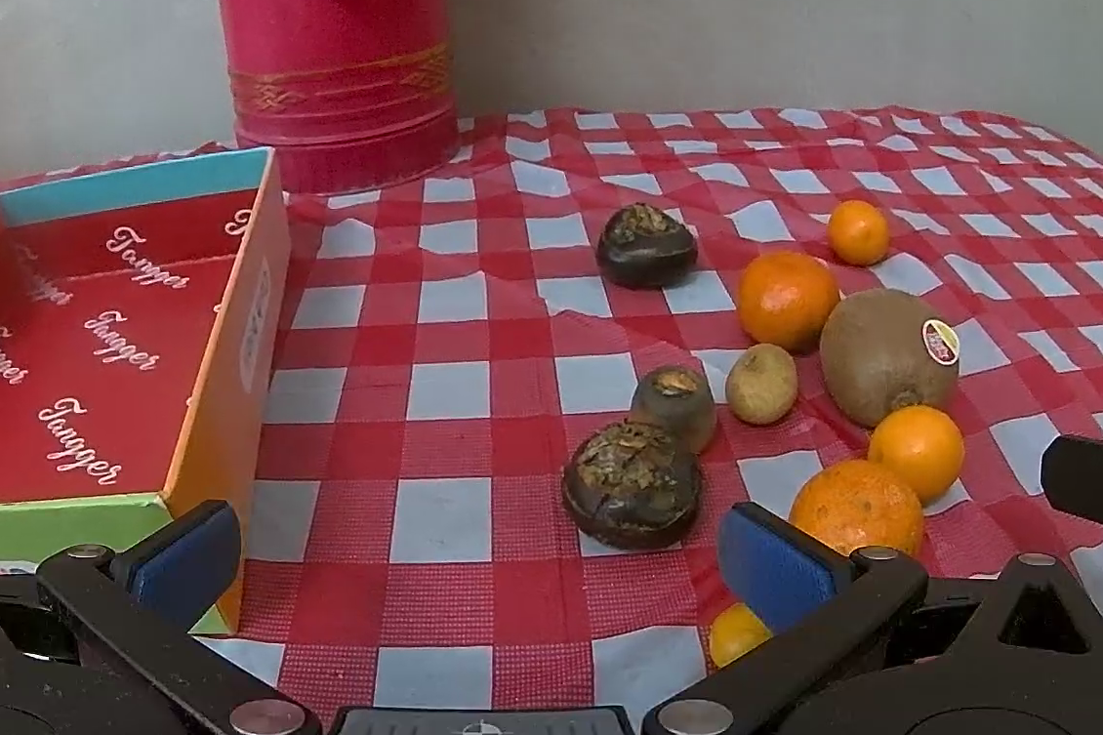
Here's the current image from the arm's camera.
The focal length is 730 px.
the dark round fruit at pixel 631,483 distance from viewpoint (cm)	19.3
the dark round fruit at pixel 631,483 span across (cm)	3.9
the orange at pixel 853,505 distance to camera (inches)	6.5
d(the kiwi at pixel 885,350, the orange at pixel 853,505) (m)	0.073
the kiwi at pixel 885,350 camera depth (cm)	21.4
